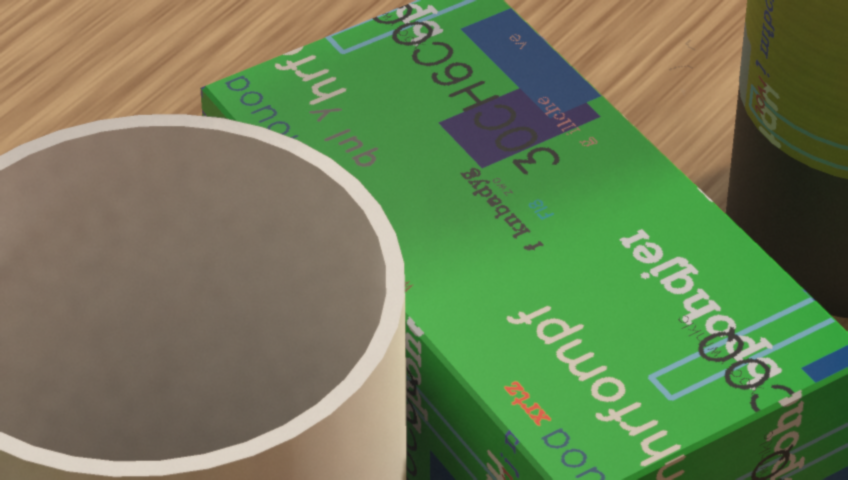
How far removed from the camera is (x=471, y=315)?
49.5 cm

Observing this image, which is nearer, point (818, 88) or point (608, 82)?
point (818, 88)

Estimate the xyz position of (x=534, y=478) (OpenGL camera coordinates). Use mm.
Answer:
(19, -40, -472)

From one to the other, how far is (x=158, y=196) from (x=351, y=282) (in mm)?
39

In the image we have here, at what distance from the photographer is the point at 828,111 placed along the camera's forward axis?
56.6cm

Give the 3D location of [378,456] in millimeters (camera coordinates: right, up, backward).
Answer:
(-7, -35, -458)

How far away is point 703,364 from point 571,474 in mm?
35

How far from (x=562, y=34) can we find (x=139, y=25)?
102mm

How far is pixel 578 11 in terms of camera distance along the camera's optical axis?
678 mm

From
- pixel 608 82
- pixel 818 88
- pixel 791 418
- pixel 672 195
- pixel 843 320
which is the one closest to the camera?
pixel 791 418

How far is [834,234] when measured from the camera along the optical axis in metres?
0.588

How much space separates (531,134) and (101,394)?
0.311 feet

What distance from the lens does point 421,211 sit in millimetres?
515

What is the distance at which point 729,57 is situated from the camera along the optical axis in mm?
665

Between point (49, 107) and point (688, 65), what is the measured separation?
151mm

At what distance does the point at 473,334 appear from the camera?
492 mm

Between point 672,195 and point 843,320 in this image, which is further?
point 843,320

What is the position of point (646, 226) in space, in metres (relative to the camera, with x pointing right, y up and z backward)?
(0.041, 0.002, -0.512)

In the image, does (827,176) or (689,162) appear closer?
(827,176)

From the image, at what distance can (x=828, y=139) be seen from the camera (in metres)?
0.571

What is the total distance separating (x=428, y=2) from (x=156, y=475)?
0.161m

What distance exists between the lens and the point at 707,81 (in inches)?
25.95

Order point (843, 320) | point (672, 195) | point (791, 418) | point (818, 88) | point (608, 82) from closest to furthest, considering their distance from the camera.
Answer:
1. point (791, 418)
2. point (672, 195)
3. point (818, 88)
4. point (843, 320)
5. point (608, 82)
